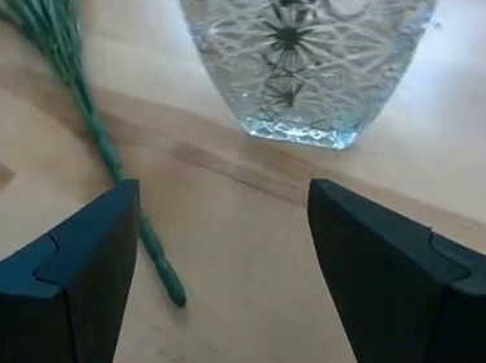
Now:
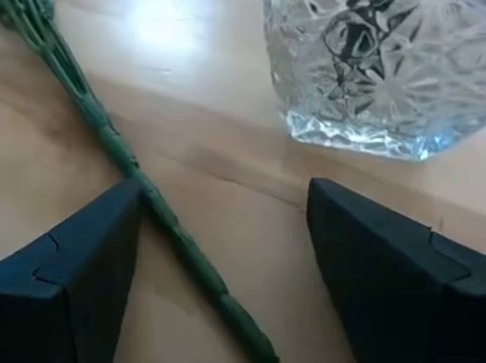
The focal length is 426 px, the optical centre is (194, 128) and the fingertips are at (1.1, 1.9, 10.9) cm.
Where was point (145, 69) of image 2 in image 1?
[151, 85]
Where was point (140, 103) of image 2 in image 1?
[143, 110]
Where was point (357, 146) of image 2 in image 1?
[293, 138]
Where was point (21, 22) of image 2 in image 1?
[53, 60]
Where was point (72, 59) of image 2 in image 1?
[86, 86]
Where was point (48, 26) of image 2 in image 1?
[72, 61]
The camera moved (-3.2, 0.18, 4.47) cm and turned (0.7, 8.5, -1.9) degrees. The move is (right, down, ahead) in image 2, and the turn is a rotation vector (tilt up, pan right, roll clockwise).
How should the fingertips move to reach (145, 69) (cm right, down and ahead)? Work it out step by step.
In image 1: (151, 85)
Lens distortion: small
With the camera's turn undone = (151, 85) rotated by (-0.7, -8.5, 1.9) degrees = (87, 87)
Parallax in x = 87 - 145 = -58 px
Pixels from centre = 87 - 194 = -107 px
Depth = (focal length × move right - pixels from centre × move ahead) / parallax = (426 × (-3.2) - (-107) × 4.47) / (-58) = (-1363.2 - (-478.29)) / (-58) = -884.91 / (-58) = 15.3 cm
Right of the camera = (x - centre x) × depth / focal length = (145 - 194) × 15.3 / 426 = -1.8 cm
Down from the camera = (y - centre y) × depth / focal length = (69 - 128) × 15.3 / 426 = -2.1 cm
Offset = (right, down, depth) - fingertips = (-1.8, -2.1, 15.3) - (1.1, 1.9, 10.9) = (-2.9, -4.0, 4.4) cm
If I closed now, would that point be between the fingertips? no
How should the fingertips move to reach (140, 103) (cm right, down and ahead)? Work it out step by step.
In image 1: (143, 110)
Lens distortion: small
With the camera's turn undone = (143, 110) rotated by (-0.7, -8.5, 1.9) degrees = (78, 112)
Parallax in x = 78 - 140 = -62 px
Pixels from centre = 78 - 194 = -116 px
Depth = (focal length × move right - pixels from centre × move ahead) / parallax = (426 × (-3.2) - (-116) × 4.47) / (-62) = (-1363.2 - (-518.52)) / (-62) = -844.68 / (-62) = 13.6 cm
Right of the camera = (x - centre x) × depth / focal length = (140 - 194) × 13.6 / 426 = -1.7 cm
Down from the camera = (y - centre y) × depth / focal length = (103 - 128) × 13.6 / 426 = -0.8 cm
Offset = (right, down, depth) - fingertips = (-1.7, -0.8, 13.6) - (1.1, 1.9, 10.9) = (-2.8, -2.7, 2.7) cm
If I closed now, would that point be between the fingertips? no
